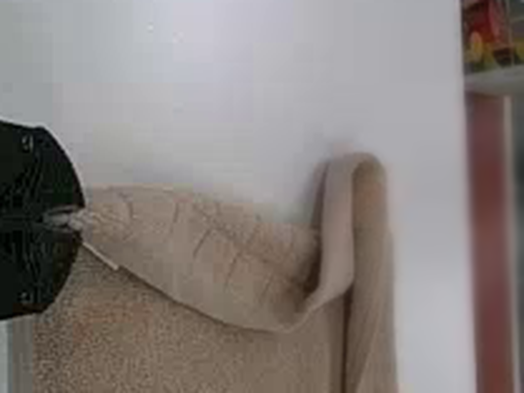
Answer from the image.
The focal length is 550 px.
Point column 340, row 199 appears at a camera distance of 348 millimeters.
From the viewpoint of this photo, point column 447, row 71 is 501 millimeters away.
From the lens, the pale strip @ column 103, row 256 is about 251 millimeters away.
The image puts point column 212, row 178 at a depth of 302 millimeters.
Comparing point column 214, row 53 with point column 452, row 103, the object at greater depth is point column 452, row 103.
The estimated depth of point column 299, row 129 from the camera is 354 millimeters.
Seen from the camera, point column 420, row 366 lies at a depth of 452 millimeters.
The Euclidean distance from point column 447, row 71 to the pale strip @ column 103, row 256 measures 377 millimeters.
